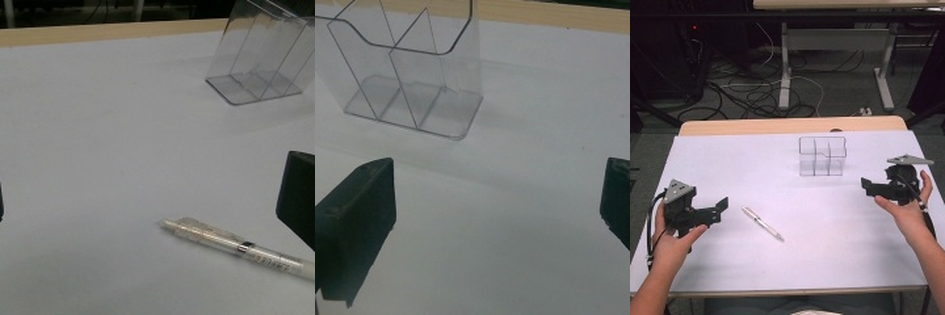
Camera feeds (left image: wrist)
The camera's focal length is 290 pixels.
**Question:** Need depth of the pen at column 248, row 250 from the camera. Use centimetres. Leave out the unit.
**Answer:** 21.3

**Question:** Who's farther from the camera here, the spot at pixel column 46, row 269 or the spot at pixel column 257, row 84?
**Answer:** spot at pixel column 257, row 84

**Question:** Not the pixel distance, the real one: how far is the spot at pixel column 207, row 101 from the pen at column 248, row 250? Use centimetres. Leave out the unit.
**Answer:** 18.6

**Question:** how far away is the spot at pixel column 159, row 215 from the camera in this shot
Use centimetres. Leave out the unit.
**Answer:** 21.9

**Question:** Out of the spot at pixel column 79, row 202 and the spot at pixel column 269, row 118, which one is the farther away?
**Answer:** spot at pixel column 269, row 118

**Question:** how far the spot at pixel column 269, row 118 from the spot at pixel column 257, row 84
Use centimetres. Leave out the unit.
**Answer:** 4.2

